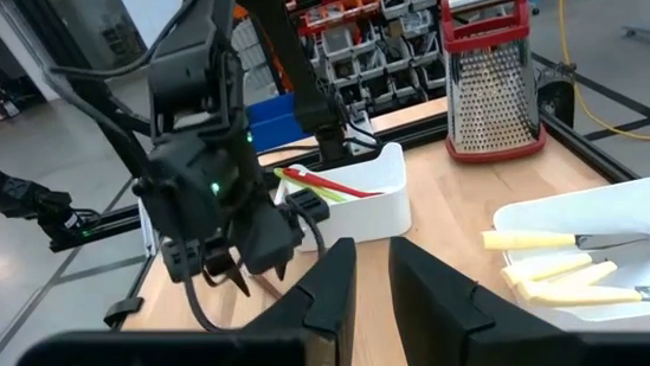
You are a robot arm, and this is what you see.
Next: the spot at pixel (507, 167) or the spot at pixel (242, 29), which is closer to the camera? the spot at pixel (507, 167)
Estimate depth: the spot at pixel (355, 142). around 72.4 centimeters
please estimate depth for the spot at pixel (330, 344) around 5.2 centimeters
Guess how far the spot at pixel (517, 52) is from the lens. around 53.5 centimeters
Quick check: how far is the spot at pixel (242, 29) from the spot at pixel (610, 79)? around 240.3 centimeters
